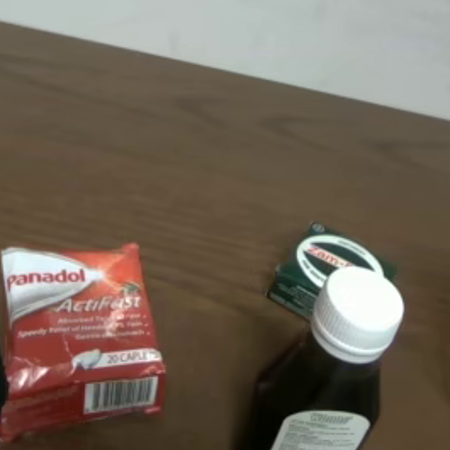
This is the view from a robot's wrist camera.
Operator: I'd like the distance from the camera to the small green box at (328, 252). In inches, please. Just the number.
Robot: 13.7
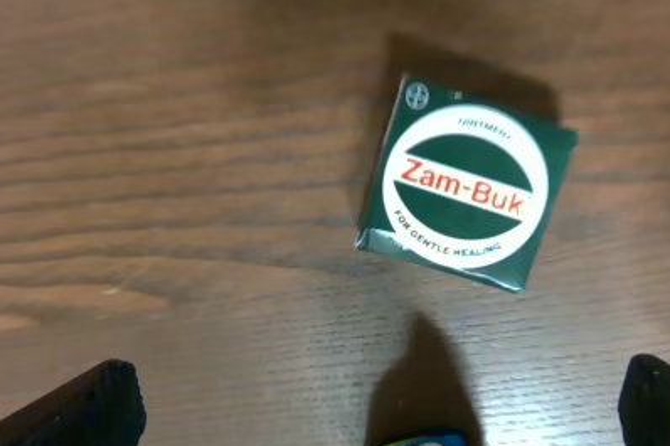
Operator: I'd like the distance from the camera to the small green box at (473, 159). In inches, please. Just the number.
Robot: 7.4
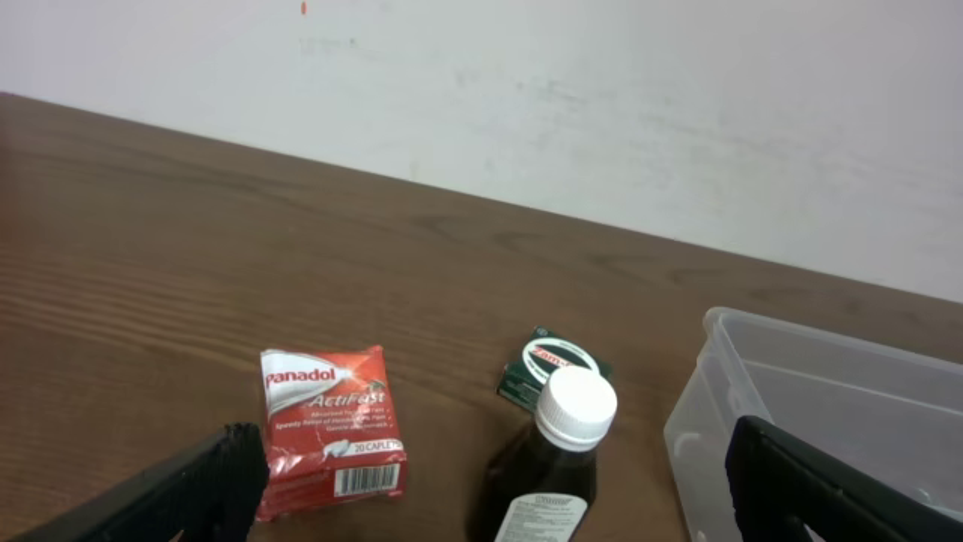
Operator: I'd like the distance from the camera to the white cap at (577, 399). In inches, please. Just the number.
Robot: 7.7
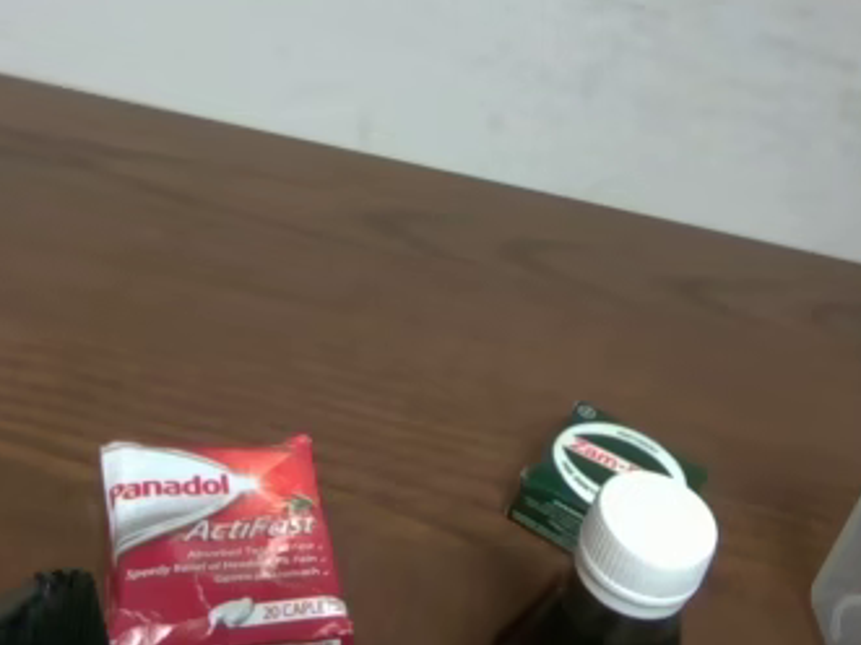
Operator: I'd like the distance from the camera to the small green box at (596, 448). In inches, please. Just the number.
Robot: 13.7
